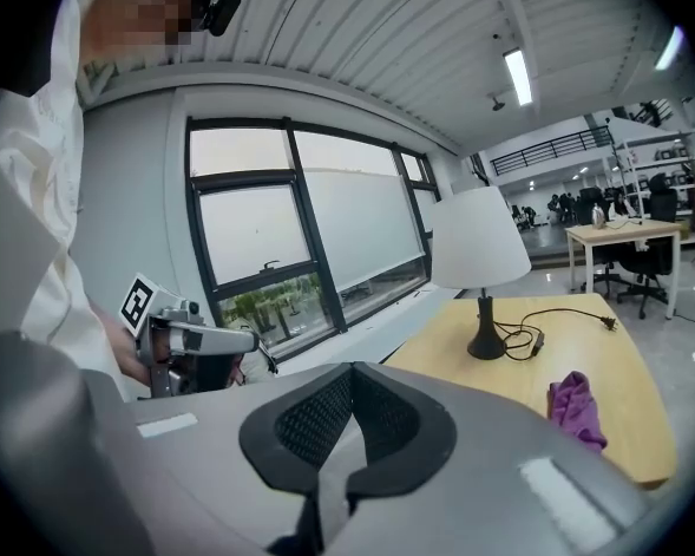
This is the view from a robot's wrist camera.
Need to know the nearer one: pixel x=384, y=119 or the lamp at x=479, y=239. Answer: lamp at x=479, y=239
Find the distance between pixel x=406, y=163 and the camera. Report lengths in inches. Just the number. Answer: 100.3
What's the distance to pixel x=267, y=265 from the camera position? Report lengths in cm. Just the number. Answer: 133.6
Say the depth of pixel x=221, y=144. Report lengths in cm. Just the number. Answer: 114.1
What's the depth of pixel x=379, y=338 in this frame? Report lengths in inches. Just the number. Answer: 57.7
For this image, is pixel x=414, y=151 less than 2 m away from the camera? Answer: No
